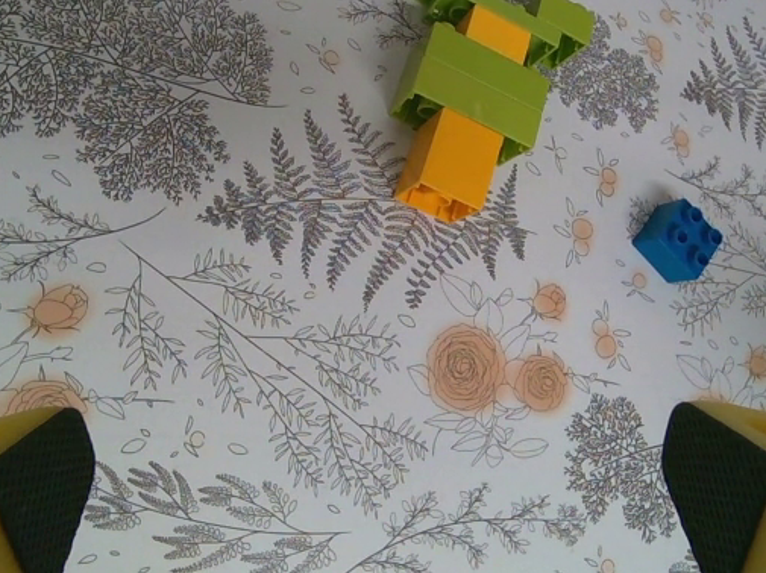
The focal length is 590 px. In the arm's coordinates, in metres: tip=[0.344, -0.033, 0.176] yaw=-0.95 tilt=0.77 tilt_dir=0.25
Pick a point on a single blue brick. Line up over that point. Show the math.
Single blue brick: pixel (678, 240)
Where the gripper would land: (245, 395)
Gap right in the image: about 0.220 m
Gap up in the image: about 0.074 m
Image right, in the arm's axes = (cos(yaw), sin(yaw)) = (cos(-0.95), sin(-0.95)) = (0.582, -0.813)
Image up, in the arm's axes = (-sin(yaw), cos(yaw)) = (0.813, 0.582)
Move = gap right * image right + gap up * image up = 0.220 * (0.582, -0.813) + 0.074 * (0.813, 0.582) = (0.188, -0.136) m
New position = tip + move = (0.344, -0.033) + (0.188, -0.136) = (0.532, -0.169) m
Length of the move = sqrt(0.188^2 + (-0.136)^2) = 0.232 m
Lined up before moving (within 0.02 m)? 0.232 >= 0.02, so no
